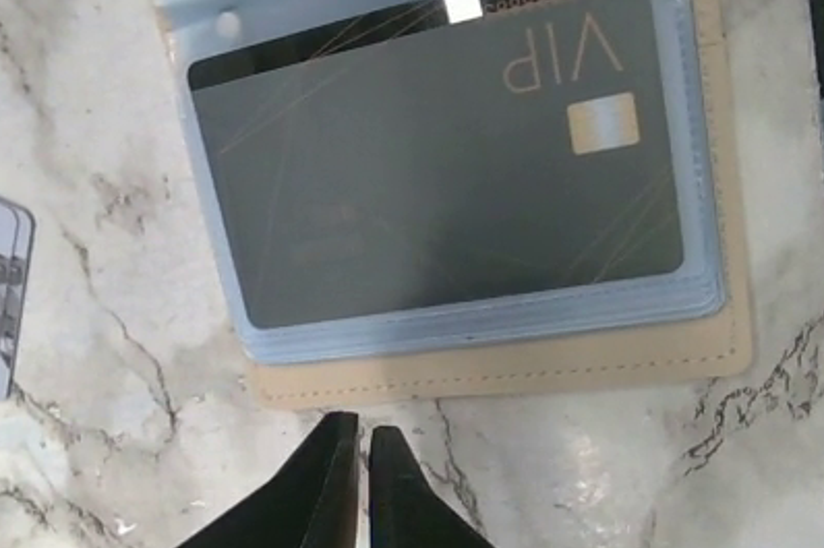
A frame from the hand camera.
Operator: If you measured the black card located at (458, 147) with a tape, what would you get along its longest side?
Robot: About 0.084 m
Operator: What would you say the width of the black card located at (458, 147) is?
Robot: About 0.053 m
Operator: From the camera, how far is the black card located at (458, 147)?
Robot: About 0.143 m
